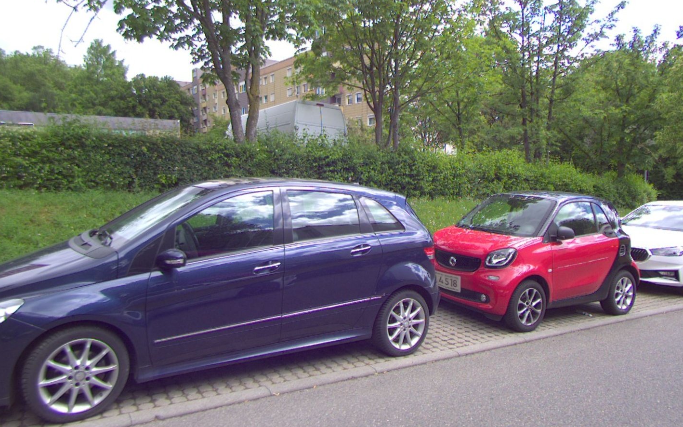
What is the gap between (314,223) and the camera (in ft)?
17.7

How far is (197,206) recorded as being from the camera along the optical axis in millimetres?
3623

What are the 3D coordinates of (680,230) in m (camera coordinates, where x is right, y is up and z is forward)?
(5.67, -0.26, 8.08)

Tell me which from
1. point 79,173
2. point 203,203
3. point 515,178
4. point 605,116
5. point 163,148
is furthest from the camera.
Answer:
point 605,116

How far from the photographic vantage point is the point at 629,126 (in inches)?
816

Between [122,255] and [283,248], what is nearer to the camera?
[122,255]

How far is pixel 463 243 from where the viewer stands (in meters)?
5.82

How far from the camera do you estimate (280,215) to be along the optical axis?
397cm

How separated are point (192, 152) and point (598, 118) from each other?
17.5 metres

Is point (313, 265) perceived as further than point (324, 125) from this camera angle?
No

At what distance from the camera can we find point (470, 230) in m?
6.04

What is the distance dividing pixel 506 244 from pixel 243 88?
7.14 metres

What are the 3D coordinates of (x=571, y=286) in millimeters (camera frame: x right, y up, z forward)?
(2778, -852, 5835)

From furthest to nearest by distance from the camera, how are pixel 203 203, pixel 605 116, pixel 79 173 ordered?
1. pixel 605 116
2. pixel 79 173
3. pixel 203 203

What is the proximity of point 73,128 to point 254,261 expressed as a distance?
650cm

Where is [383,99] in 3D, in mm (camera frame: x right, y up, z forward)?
(1340, 3567, 15397)

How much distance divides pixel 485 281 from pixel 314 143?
711 centimetres

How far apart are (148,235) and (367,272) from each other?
188 centimetres

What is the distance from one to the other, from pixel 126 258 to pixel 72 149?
6286 mm

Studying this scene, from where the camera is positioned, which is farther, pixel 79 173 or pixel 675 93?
pixel 675 93

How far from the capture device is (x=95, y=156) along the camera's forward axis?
8617mm

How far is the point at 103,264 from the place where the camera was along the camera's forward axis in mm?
3137

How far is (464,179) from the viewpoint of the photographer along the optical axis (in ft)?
48.8
